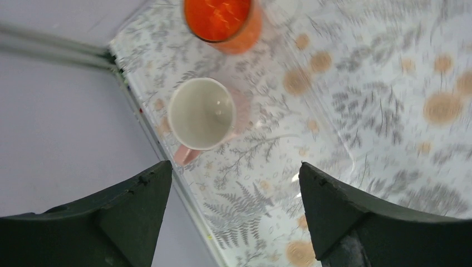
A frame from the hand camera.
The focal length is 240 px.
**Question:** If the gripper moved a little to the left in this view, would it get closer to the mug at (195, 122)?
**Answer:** yes

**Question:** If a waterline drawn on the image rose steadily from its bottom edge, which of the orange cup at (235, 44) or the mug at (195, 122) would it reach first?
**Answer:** the mug

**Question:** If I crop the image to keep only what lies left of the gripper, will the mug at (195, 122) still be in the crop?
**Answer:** yes

